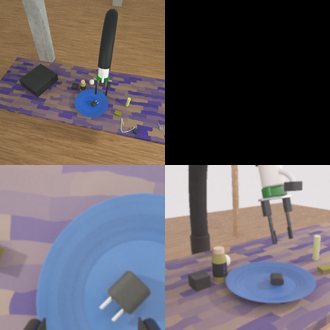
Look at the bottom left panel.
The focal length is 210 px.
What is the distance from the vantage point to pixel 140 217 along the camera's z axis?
24.3cm

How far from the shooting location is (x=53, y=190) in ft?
0.880

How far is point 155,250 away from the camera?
244 millimetres

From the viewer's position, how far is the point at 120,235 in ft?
0.808

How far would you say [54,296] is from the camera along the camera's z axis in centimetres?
22.8

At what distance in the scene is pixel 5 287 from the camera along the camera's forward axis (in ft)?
0.816
